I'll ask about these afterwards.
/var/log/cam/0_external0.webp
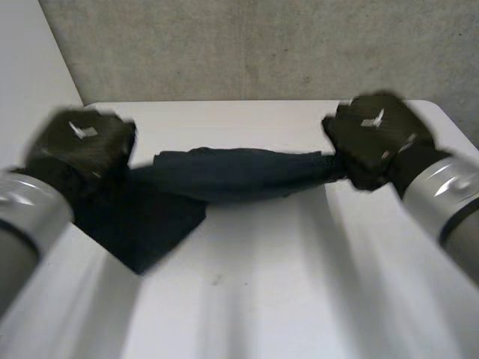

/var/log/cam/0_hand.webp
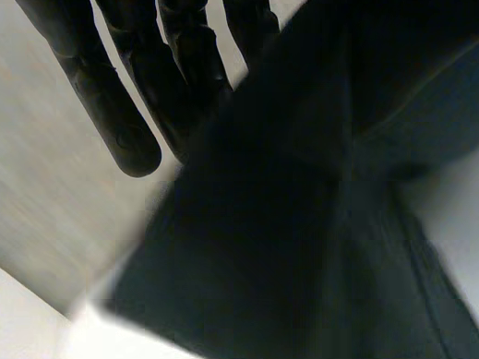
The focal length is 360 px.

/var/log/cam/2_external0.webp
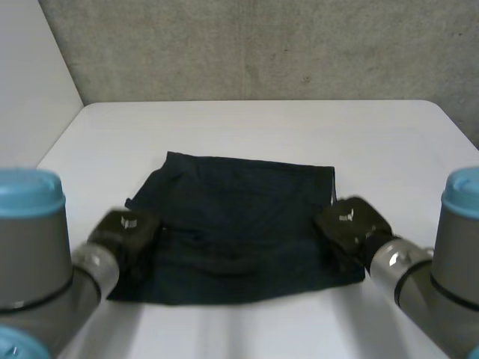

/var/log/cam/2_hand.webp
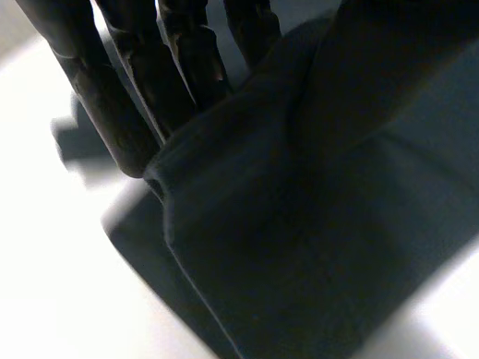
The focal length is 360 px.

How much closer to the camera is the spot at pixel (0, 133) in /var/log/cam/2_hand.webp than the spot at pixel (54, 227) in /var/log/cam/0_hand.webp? 30.5 cm
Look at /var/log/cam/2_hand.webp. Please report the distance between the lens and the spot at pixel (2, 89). 51.1 cm
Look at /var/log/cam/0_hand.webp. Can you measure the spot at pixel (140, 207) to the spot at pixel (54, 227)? 17.4 cm
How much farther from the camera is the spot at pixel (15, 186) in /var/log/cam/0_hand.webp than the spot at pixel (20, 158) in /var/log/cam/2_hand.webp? 31.1 cm
